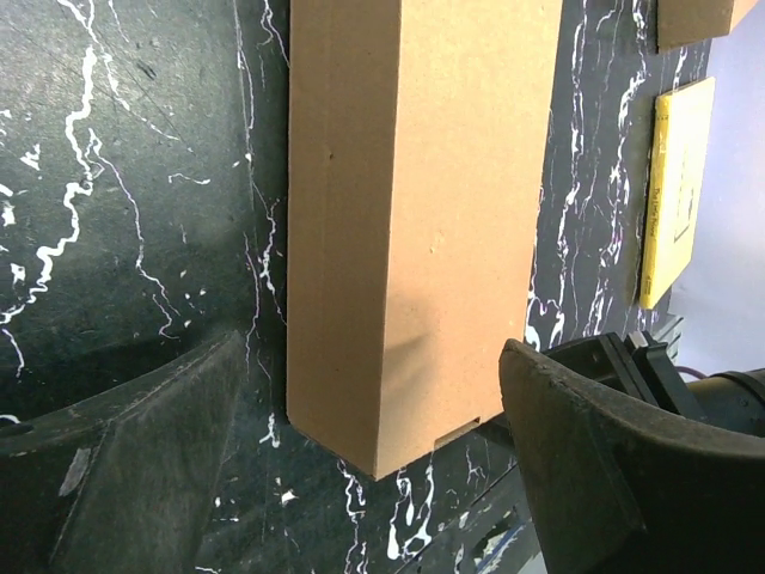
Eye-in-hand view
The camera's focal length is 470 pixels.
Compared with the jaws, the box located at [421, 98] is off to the right.
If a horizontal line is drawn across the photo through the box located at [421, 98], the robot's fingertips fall below it.
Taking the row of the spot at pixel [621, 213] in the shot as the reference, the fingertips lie below it.
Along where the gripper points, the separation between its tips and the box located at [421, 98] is 4.8cm.
